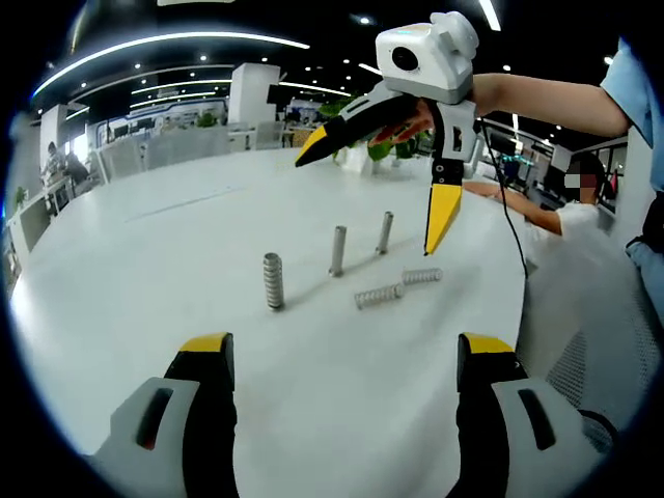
Depth difference? point x=291, y=113 vs. point x=470, y=268. (in centimeters)
Answer: around 465.9 cm
Estimate the distance between the camera and point x=313, y=174. (in centimeters)
Answer: around 65.1 cm
What distance is there between point x=365, y=299 and point x=317, y=384 in centimeters?
Answer: around 10.0 cm
I want to know how far point x=425, y=201 is from the camera. (in centimeters)
Answer: around 54.3 cm
Give me the depth of point x=285, y=230. (in centimeters)
Answer: around 33.2 cm
Point x=317, y=384 is how far from the camera in centimeters?
Answer: around 13.8 cm
Is point x=365, y=299 out past 30 cm from the camera?
Answer: no
Measure point x=425, y=201 to point x=285, y=230, straight line. (in centimeters)
Answer: around 38.5 cm
